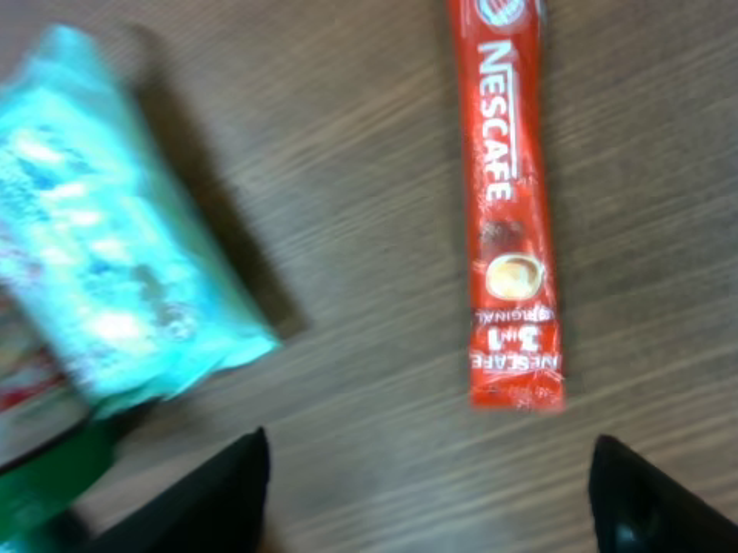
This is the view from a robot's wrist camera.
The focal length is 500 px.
Euclidean distance, fingertips → the teal packet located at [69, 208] in mm?
~153 mm.
